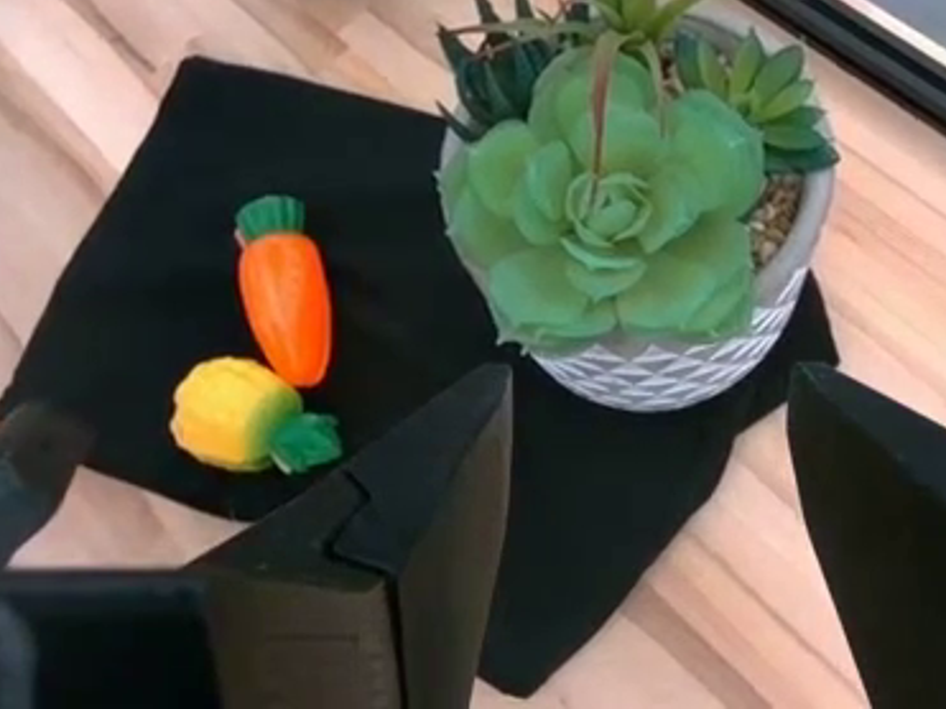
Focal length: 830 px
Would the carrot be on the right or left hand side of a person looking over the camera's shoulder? left
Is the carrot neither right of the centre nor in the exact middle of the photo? yes
